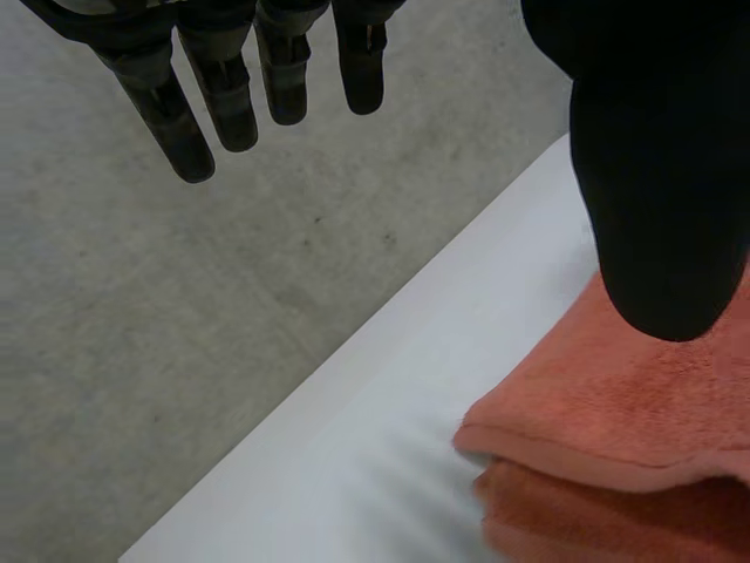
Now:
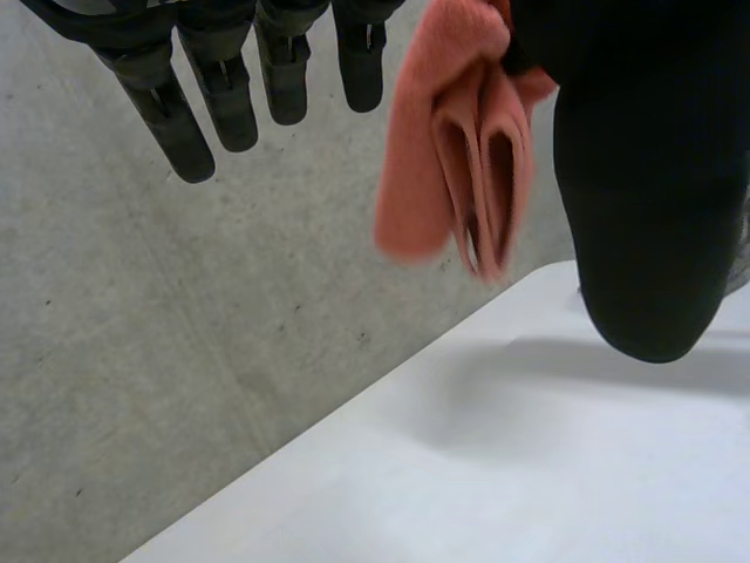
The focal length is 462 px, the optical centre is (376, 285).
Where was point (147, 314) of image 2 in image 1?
[175, 250]
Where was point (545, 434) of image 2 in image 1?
[576, 262]
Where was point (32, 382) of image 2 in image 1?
[89, 329]
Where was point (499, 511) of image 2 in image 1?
[537, 333]
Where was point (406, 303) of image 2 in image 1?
[425, 198]
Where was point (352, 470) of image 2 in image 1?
[396, 349]
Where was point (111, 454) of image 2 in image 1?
[176, 382]
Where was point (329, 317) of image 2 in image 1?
[351, 224]
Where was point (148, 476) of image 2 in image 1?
[214, 398]
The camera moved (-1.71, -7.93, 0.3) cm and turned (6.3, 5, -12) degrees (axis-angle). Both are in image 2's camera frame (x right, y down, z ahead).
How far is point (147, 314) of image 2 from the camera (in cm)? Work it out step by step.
In image 1: (175, 250)
Lens distortion: small
Corrected for the turn = (175, 250) rotated by (-6.3, -5, 12) degrees = (134, 253)
Shift in y = 253 − 314 = -61 px
Pixels from centre = 253 − 285 = -32 px
Depth = (focal length × move down − pixels from centre × move ahead) ÷ shift = (462 × (-7.93) − (-32) × 0.3) ÷ (-61) = (-3663.66 − (-9.6)) ÷ (-61) = -3654.06 ÷ (-61) = 59.9 cm
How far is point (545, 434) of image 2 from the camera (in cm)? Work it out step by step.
In image 1: (576, 262)
Lens distortion: small
Corrected for the turn = (576, 262) rotated by (-6.3, -5, 12) degrees = (526, 349)
Shift in y = 349 − 434 = -85 px
Pixels from centre = 349 − 285 = 64 px
Depth = (focal length × move down − pixels from centre × move ahead) ÷ shift = (462 × (-7.93) − 64 × 0.3) ÷ (-85) = (-3663.66 − 19.2) ÷ (-85) = -3682.86 ÷ (-85) = 43.3 cm
